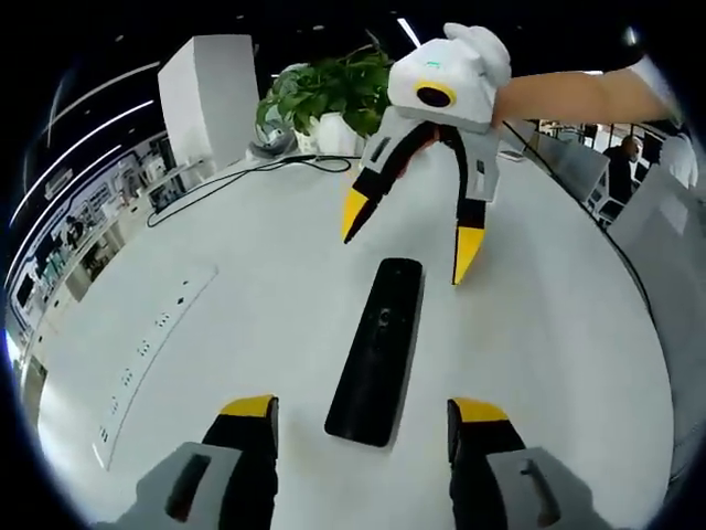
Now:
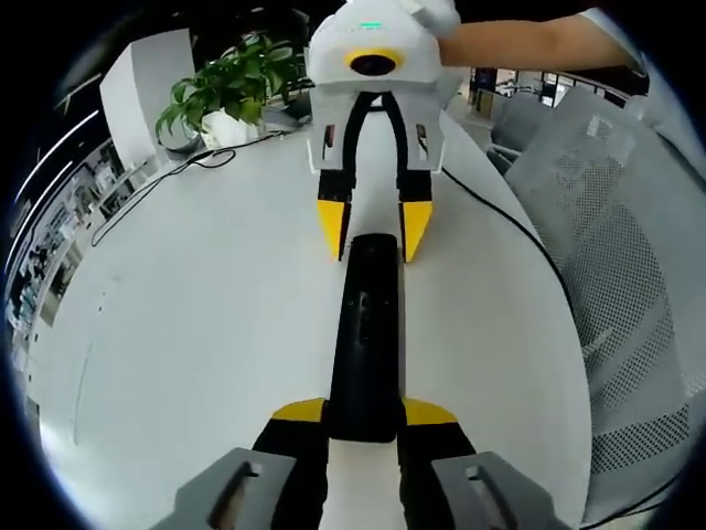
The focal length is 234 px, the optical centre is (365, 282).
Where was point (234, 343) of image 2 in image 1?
[487, 363]
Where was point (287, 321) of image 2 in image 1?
[530, 340]
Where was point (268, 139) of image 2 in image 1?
hidden
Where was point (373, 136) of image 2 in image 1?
hidden
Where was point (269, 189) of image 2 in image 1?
[433, 209]
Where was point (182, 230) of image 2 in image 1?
[326, 228]
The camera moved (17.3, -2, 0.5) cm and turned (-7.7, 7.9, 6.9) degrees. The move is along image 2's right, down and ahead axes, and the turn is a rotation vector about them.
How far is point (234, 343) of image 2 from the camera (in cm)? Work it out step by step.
In image 1: (487, 363)
Lens distortion: too large to triangulate
Depth: about 15.6 cm
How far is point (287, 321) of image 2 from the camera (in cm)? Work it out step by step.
In image 1: (530, 340)
Lens distortion: too large to triangulate
Depth: about 16.6 cm
